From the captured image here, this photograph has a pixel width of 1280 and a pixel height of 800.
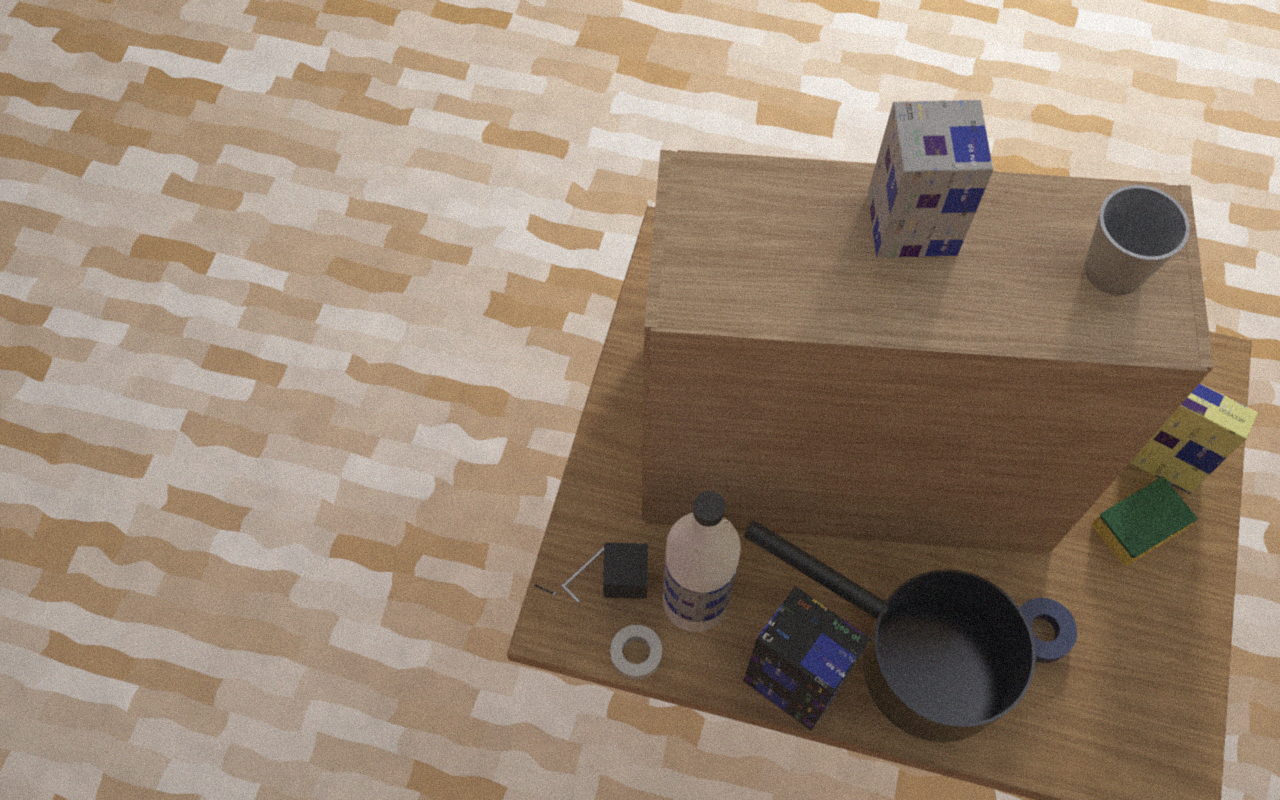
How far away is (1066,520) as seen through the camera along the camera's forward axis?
1.424 metres

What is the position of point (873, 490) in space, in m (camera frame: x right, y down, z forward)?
(0.250, 0.097, 1.391)

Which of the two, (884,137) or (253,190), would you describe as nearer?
(884,137)

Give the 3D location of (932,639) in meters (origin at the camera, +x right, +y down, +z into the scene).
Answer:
(0.332, 0.272, 1.474)

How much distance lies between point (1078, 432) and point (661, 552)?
0.512 meters

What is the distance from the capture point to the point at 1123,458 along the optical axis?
4.159 feet

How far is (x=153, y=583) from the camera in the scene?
7.149 feet

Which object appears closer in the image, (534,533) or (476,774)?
(476,774)

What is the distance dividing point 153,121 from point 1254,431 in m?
2.173

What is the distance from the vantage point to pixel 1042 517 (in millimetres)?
1422

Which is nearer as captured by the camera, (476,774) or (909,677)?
(909,677)

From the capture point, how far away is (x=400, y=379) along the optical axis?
2347mm

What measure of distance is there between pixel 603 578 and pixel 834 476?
0.288 meters

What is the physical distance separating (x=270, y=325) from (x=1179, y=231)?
1734 millimetres

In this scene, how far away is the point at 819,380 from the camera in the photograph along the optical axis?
3.838 feet

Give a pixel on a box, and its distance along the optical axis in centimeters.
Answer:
[929, 177], 103.6 centimeters

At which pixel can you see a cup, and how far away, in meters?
[1139, 233], 1.124 meters

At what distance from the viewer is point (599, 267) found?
2.452 meters

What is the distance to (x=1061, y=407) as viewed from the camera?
1180 millimetres
